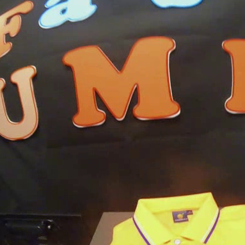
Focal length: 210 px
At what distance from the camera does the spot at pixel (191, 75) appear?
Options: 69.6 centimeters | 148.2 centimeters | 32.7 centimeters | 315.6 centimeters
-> 69.6 centimeters
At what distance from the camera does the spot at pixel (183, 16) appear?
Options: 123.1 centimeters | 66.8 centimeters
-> 66.8 centimeters
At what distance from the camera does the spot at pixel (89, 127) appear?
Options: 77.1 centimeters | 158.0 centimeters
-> 77.1 centimeters
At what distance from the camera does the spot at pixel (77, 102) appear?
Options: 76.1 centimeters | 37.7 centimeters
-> 76.1 centimeters
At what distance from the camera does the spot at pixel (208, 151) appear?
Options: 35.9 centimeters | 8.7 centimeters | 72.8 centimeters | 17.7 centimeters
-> 72.8 centimeters
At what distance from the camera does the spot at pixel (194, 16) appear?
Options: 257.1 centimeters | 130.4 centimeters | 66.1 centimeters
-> 66.1 centimeters
